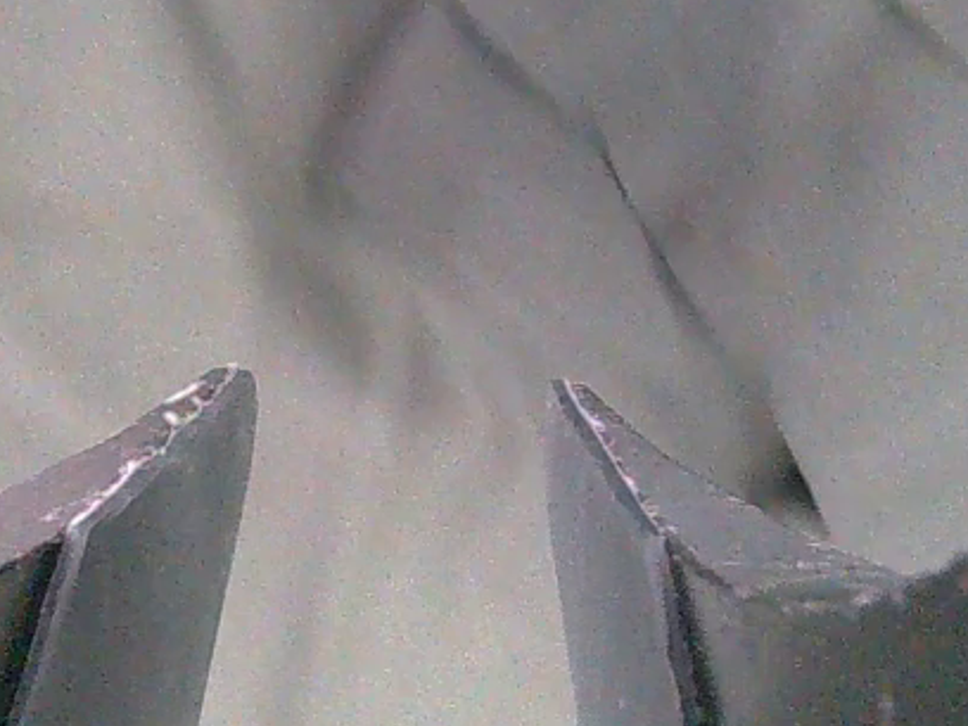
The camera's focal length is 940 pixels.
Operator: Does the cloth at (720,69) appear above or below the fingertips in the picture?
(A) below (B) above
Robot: (B)
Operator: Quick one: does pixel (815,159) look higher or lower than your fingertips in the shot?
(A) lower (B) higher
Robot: (B)
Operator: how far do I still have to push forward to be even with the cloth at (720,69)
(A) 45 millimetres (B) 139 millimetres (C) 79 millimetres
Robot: (C)
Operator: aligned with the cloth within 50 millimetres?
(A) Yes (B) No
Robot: (B)
